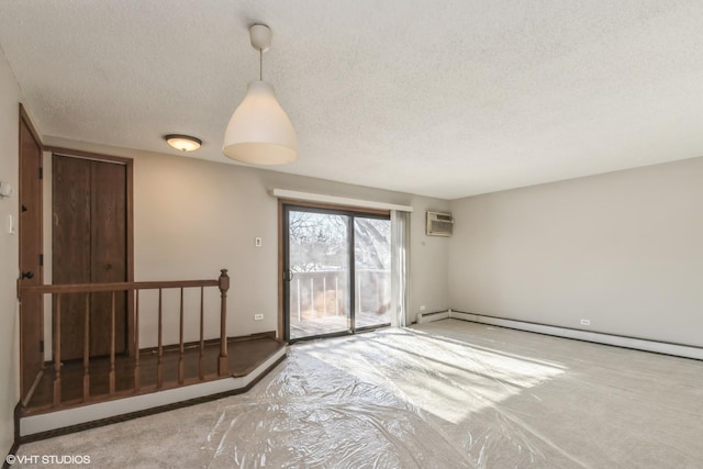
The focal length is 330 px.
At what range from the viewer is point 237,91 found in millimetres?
2367

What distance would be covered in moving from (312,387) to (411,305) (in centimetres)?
314

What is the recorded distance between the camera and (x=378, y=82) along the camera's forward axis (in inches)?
87.7

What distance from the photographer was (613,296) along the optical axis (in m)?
4.46

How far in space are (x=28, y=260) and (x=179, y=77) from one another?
200cm

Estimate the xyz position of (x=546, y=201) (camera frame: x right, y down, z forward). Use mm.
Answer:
(3070, -519, 5152)

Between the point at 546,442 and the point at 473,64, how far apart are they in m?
2.50

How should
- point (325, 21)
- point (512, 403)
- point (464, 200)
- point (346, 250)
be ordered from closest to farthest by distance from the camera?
point (325, 21)
point (512, 403)
point (346, 250)
point (464, 200)

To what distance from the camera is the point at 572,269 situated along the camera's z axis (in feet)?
15.9

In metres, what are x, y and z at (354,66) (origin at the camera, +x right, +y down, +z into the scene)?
(0.02, -1.05, 2.04)

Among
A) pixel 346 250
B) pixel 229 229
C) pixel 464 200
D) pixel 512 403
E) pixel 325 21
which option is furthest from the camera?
pixel 464 200

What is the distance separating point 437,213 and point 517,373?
3418 millimetres

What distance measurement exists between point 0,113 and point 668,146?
567cm

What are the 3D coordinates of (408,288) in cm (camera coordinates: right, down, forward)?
(100, 95, 579)

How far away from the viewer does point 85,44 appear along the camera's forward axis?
1.83 m

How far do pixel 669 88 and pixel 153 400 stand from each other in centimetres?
448

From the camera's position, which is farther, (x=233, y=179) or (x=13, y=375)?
(x=233, y=179)

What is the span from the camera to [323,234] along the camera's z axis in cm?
496

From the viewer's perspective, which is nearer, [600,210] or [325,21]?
[325,21]

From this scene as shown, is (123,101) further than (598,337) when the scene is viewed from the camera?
No

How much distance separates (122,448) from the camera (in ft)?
6.99

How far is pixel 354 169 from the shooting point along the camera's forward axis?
4395mm

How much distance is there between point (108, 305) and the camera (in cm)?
347
